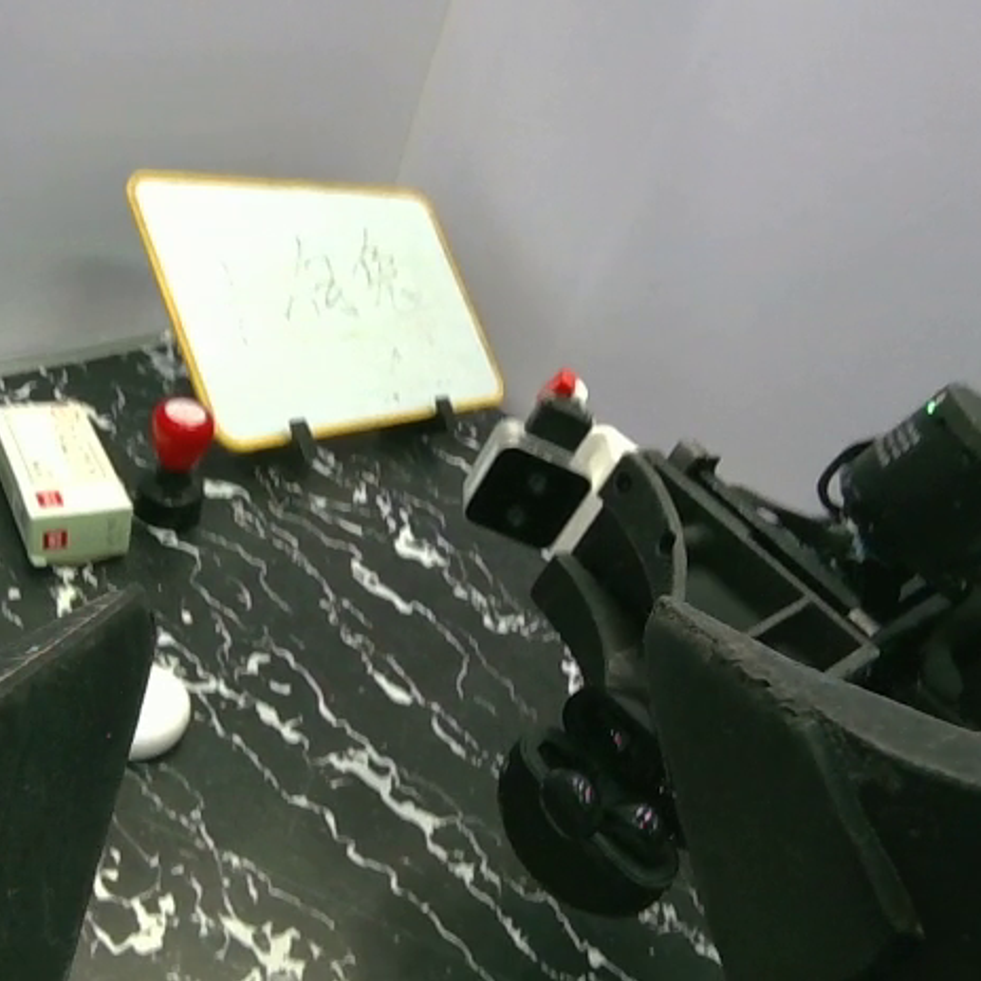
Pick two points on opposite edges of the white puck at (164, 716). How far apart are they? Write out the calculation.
True size ~ 3.8 cm
Opposite edges: (154, 757), (175, 677)
Size in the image = sqrt((175 - 154)**2 + (757 - 677)**2) = 83 px
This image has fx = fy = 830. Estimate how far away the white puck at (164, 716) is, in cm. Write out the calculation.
Depth = focal length * true size / size in the image = 830 * 3.8 / 83 = 38.0 cm
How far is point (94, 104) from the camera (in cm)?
55.8
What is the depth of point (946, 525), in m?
0.290
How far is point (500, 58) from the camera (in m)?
0.728
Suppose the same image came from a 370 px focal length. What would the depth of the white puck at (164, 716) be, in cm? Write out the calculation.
Depth = focal length * true size / size in the image = 370 * 3.8 / 83 = 16.9 cm
